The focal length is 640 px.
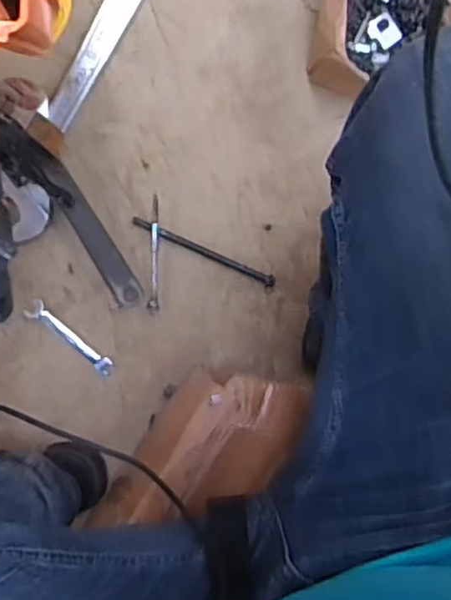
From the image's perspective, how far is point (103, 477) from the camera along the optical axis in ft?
2.559

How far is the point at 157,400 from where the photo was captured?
0.808m

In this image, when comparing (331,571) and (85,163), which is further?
(85,163)

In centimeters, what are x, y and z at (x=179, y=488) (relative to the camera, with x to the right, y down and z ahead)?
(-4.3, 17.7, 59.9)

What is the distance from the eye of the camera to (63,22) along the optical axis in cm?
53.3

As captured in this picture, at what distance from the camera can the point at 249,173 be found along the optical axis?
2.622 ft

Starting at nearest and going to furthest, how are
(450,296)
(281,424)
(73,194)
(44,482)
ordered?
(450,296), (281,424), (44,482), (73,194)

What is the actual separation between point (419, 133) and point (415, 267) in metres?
0.077

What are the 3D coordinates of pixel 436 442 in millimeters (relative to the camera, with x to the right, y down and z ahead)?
(135, 92, 420)

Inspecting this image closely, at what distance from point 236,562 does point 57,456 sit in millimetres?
357

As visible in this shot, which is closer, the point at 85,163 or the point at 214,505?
the point at 214,505

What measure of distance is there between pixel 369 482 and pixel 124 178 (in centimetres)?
47.8

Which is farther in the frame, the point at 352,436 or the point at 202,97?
the point at 202,97

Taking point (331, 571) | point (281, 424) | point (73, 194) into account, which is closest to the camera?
point (331, 571)

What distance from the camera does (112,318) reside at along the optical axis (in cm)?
79.5

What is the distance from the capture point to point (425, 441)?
0.425 metres

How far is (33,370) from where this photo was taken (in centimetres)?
78.9

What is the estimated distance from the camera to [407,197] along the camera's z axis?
380mm

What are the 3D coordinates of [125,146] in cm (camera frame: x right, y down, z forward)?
(-12.1, -18.6, 77.8)

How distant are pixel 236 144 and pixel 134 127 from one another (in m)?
0.126

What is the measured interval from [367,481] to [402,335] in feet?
0.380

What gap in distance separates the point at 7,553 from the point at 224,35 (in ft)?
2.062

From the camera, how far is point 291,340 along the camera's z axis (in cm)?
82.2
